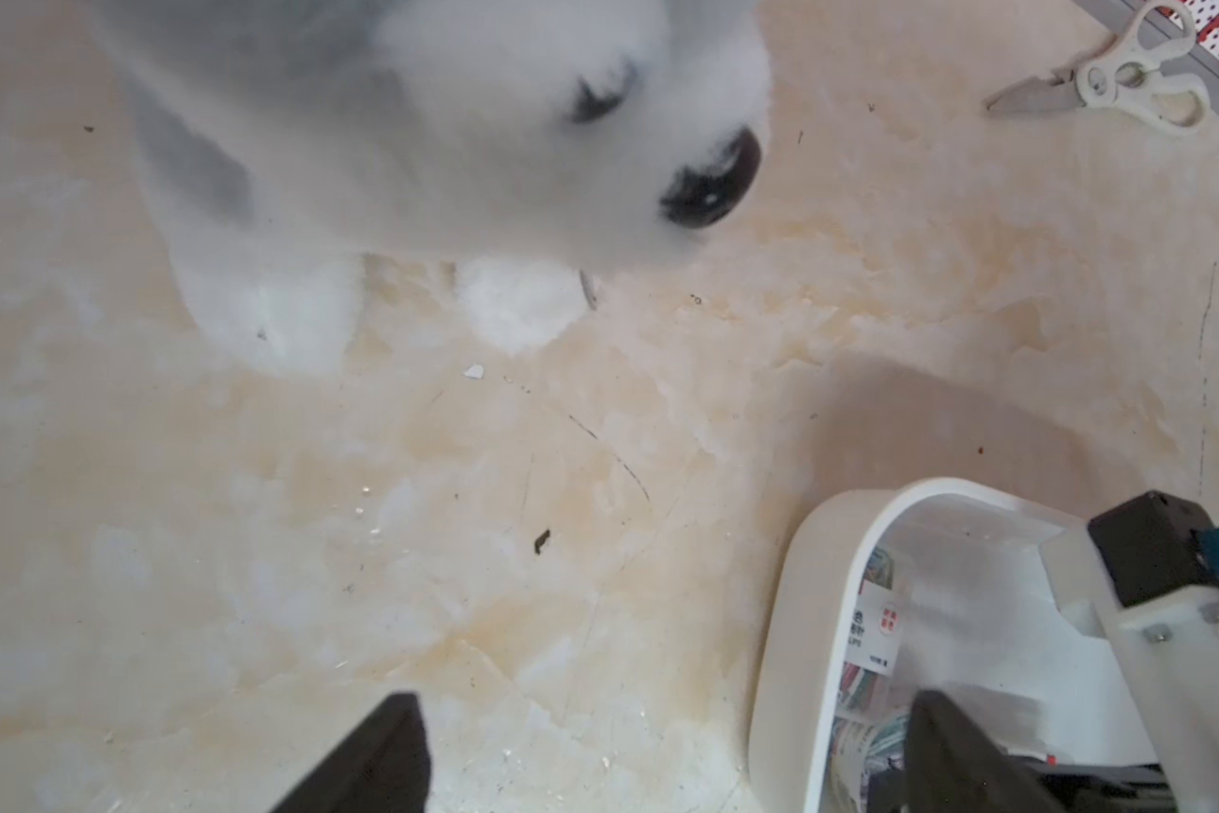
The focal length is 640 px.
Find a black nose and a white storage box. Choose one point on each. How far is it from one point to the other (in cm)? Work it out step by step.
Black nose: at (705, 192), depth ≈ 10.6 cm
White storage box: at (1033, 677), depth ≈ 32.9 cm
Offset across the image ≈ 25.6 cm
Depth offset = 32.9 − 10.6 = 22.3 cm
Total distance = √(offset across the image² + depth offset²) = √(25.6² + 22.3²) = 34.0 cm
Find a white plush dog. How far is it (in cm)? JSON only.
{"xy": [427, 26], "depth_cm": 6.5}
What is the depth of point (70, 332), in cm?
20.3
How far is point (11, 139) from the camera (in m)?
0.201
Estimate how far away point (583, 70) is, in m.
0.075
